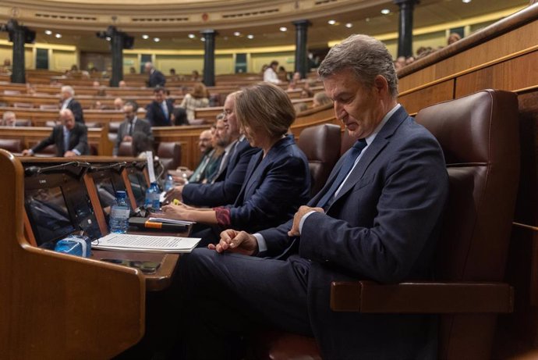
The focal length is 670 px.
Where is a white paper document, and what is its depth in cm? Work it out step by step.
Position in the image: (145, 243)
Edges: (92, 242), (197, 244)
Size in pixels = sqrt((197 - 92)**2 + (244 - 242)**2) = 105 px
True size ~ 28.5 cm
Distance from the camera = focal length * true size / size in pixels = 670 * 28.5 / 105 = 181.9 cm
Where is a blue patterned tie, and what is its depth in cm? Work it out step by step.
Position in the image: (343, 172)
Edges: (320, 207), (363, 139)
Size in pixels = sqrt((363 - 320)**2 + (207 - 139)**2) = 80 px
True size ~ 21.3 cm
Distance from the camera = focal length * true size / size in pixels = 670 * 21.3 / 80 = 178.4 cm
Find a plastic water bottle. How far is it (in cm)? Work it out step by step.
Position in the image: (119, 214)
Edges: (118, 232), (122, 191)
Size in pixels = sqrt((122 - 118)**2 + (232 - 191)**2) = 41 px
True size ~ 12.6 cm
Distance from the camera = focal length * true size / size in pixels = 670 * 12.6 / 41 = 205.9 cm
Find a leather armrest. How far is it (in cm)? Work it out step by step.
Position in the image: (422, 297)
Edges: (330, 297), (513, 298)
Size in pixels = sqrt((513 - 330)**2 + (298 - 297)**2) = 183 px
True size ~ 40.5 cm
Distance from the camera = focal length * true size / size in pixels = 670 * 40.5 / 183 = 148.3 cm
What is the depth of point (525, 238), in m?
1.601
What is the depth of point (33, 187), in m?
1.697
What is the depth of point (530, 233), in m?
1.587
